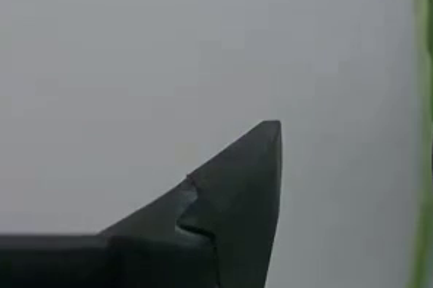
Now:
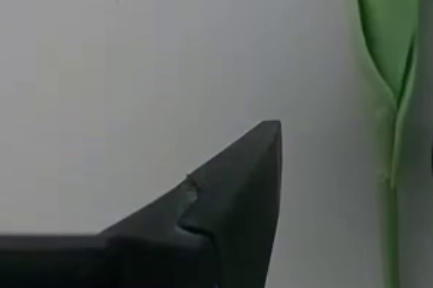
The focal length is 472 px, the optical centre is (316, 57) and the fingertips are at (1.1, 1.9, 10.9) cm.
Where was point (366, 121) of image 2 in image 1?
[420, 165]
